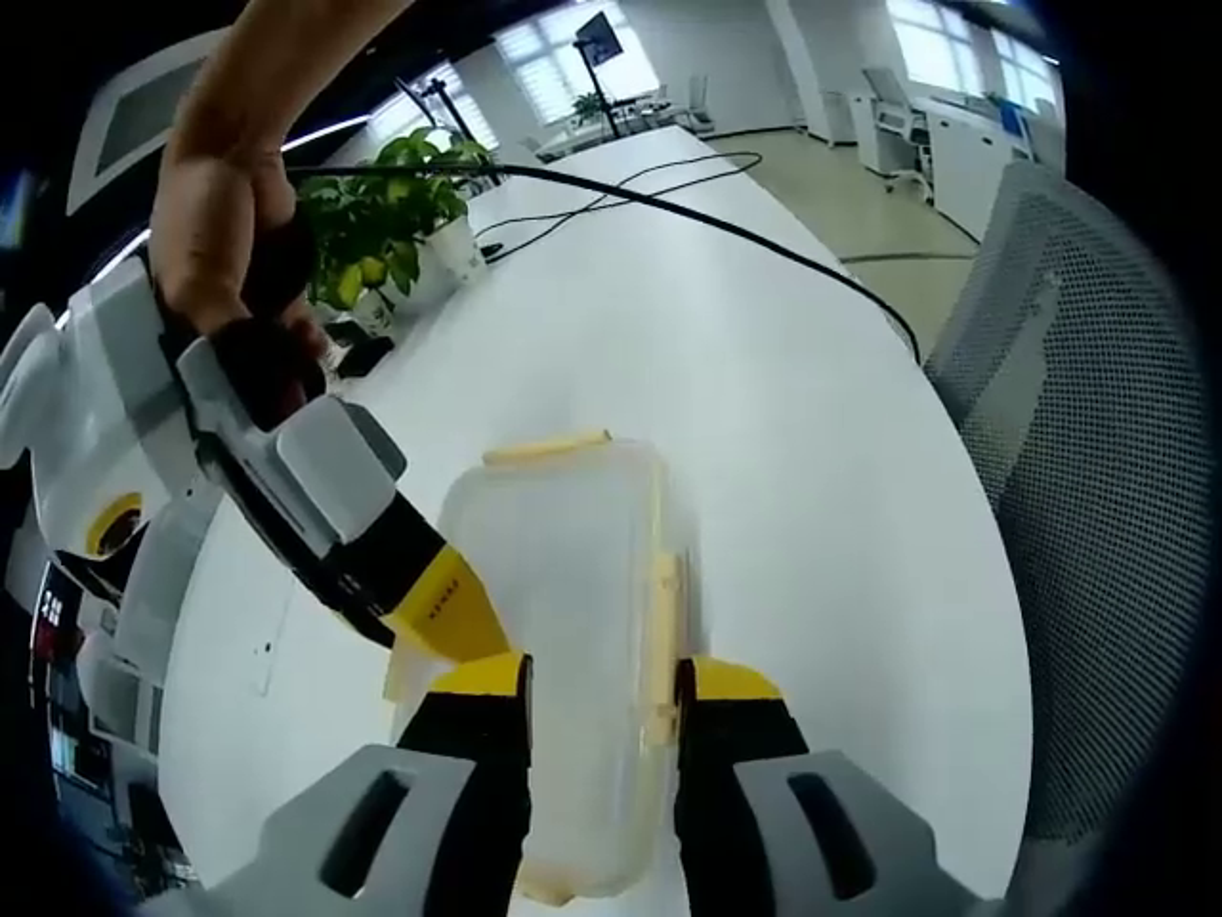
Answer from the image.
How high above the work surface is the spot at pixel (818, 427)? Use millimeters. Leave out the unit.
0

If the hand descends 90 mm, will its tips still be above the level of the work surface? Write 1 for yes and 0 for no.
0

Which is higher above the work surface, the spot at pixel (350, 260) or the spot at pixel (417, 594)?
spot at pixel (350, 260)

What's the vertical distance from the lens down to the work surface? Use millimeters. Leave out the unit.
190

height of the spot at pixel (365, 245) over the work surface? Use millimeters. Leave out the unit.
162

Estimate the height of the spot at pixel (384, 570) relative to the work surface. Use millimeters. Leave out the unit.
133

